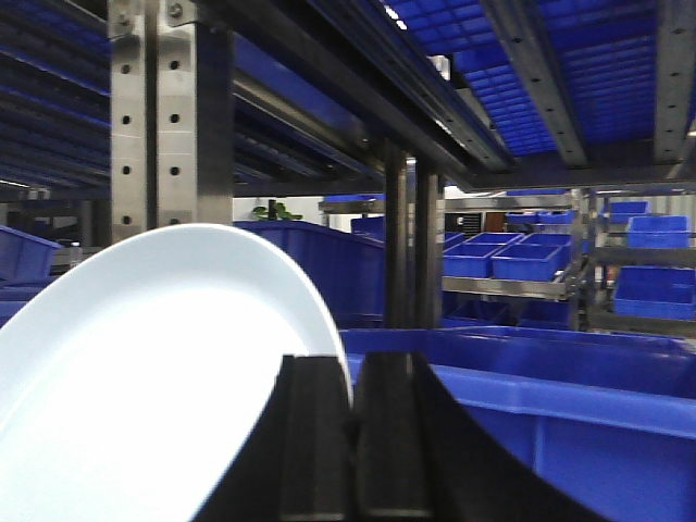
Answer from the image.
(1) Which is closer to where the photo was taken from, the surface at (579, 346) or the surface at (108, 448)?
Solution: The surface at (108, 448) is closer to the camera.
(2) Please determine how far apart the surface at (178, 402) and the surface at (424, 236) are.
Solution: Estimated: 878 mm.
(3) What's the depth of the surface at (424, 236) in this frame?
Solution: 1055 mm, roughly.
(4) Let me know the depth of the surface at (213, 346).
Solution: 213 mm, roughly.
